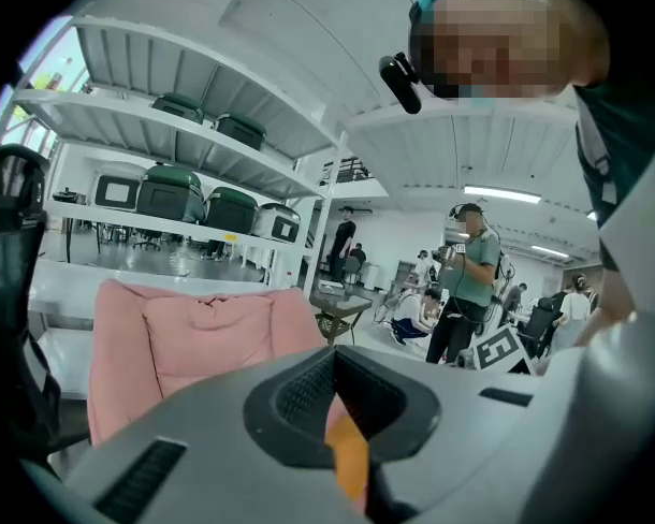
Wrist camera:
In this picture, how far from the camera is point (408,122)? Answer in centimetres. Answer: The depth is 150.0 cm.
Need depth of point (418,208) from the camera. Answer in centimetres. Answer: Looks like 377.7 cm.
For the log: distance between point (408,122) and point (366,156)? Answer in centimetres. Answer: approx 80.8 cm
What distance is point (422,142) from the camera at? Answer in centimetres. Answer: Somewhere near 173.4 cm.
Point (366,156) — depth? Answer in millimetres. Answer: 2201 mm, roughly.
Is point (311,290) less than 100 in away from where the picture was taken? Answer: yes
